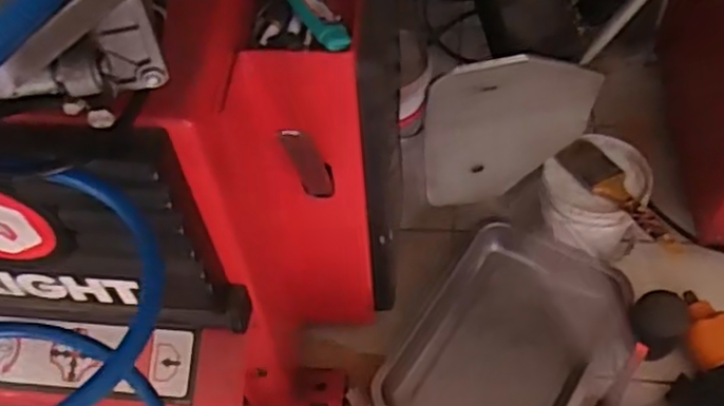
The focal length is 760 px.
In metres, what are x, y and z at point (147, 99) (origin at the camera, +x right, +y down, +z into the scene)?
(-0.128, -0.061, 0.449)

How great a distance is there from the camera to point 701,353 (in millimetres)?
874

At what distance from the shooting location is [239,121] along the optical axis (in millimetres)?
603

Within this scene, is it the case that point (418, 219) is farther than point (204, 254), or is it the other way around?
point (418, 219)

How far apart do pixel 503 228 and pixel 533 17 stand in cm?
31.0

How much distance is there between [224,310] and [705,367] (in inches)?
22.47

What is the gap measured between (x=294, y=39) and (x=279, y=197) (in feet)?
0.657

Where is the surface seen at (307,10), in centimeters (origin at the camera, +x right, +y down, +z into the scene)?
(-4.1, -14.4, 57.1)

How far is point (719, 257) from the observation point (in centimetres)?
99.8

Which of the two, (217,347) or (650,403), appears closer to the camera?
(217,347)

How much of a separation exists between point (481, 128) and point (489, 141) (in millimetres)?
28

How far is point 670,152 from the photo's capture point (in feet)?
3.544

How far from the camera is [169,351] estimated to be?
0.677 metres

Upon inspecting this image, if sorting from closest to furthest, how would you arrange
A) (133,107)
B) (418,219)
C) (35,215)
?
(133,107) < (35,215) < (418,219)

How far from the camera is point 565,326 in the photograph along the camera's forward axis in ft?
3.300

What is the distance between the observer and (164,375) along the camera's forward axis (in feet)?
2.215

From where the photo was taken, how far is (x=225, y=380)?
671mm

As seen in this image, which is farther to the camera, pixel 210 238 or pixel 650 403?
pixel 650 403

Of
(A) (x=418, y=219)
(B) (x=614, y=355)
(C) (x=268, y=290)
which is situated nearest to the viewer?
(C) (x=268, y=290)

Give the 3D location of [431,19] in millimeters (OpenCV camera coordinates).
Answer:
(116, -310, 1303)

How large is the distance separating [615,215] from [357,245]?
0.324m

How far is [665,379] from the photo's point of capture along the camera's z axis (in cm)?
88.6

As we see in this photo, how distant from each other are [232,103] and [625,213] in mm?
533
